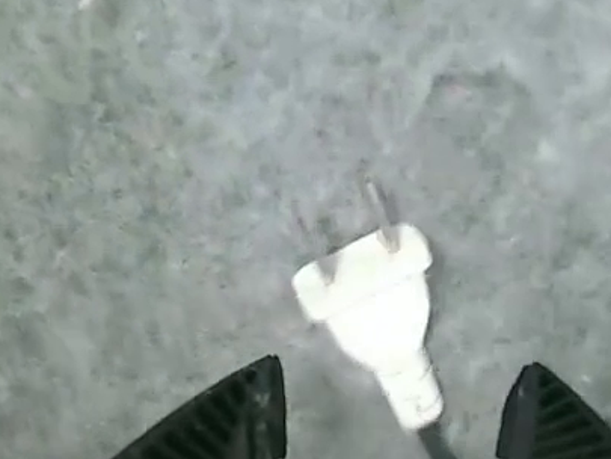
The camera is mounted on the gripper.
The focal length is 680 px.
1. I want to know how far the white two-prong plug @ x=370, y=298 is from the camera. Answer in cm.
14
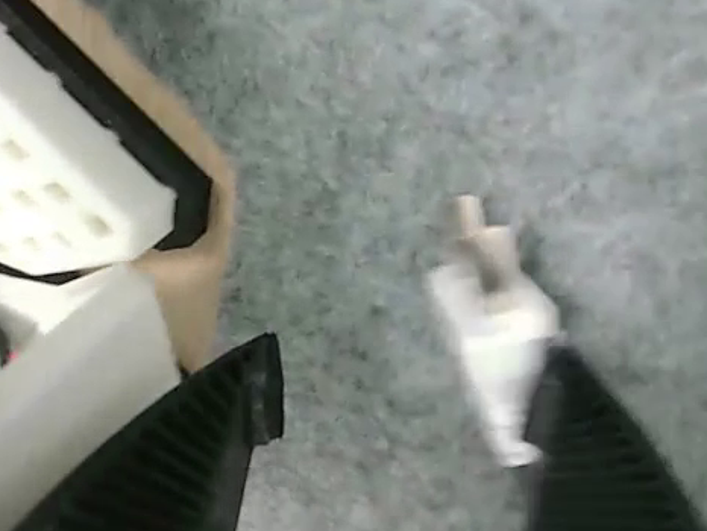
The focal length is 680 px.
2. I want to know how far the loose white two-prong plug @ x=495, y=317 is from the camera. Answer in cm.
12
